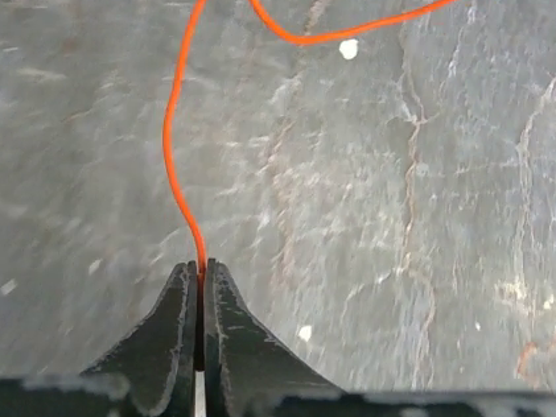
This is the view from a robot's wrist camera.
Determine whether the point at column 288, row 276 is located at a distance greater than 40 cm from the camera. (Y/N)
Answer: N
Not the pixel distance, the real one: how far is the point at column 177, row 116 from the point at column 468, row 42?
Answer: ~11.1 cm
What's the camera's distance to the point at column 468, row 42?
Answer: ~21.6 cm
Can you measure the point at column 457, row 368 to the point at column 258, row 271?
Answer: ~8.4 cm
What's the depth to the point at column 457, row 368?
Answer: ~21.4 cm
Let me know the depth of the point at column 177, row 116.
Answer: ~18.1 cm
